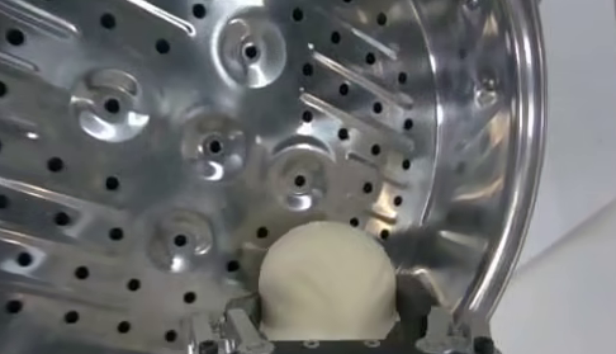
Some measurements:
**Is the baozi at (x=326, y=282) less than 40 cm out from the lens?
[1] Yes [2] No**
[1]

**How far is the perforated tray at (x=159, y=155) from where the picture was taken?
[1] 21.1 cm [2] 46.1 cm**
[1]

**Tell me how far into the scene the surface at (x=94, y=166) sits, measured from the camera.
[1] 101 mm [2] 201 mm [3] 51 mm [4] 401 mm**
[2]

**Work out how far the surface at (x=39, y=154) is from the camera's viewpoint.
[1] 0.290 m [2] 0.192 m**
[2]

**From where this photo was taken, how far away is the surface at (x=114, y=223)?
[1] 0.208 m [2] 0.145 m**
[1]

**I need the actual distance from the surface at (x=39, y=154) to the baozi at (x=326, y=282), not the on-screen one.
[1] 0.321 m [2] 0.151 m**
[2]

